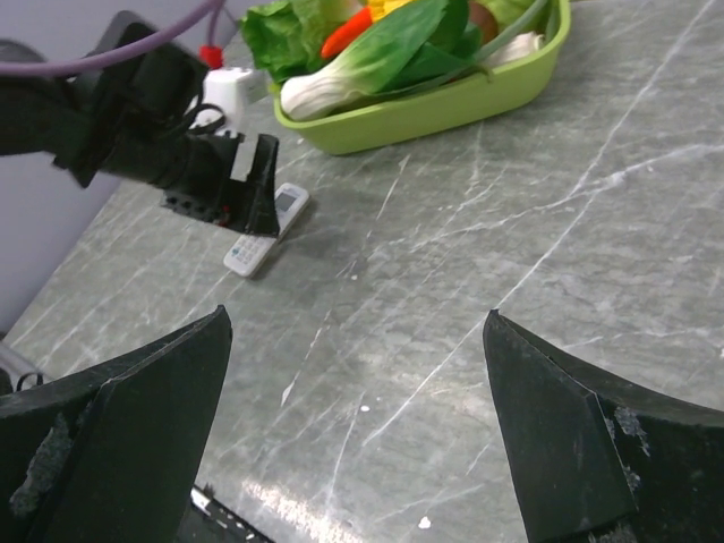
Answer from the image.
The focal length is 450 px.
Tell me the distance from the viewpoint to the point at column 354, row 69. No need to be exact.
47 cm
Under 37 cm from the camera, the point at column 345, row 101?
nope
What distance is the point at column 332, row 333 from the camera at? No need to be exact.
46 cm
